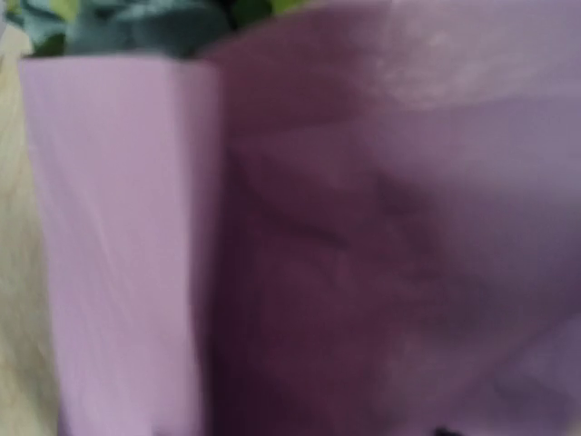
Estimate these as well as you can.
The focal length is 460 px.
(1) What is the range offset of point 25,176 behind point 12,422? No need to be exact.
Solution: 3 inches, approximately.
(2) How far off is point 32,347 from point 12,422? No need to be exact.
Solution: Best guess: 3 inches.
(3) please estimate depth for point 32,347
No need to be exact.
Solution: Somewhere near 13 inches.
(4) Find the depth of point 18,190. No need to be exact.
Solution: The camera is 16 inches from point 18,190.
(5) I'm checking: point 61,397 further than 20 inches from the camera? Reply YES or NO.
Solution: NO.
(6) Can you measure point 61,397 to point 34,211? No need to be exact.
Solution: They're about 6 inches apart.
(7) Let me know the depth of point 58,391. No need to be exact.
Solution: Its depth is about 11 inches.
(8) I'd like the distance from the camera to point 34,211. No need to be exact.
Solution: I'd estimate 14 inches.
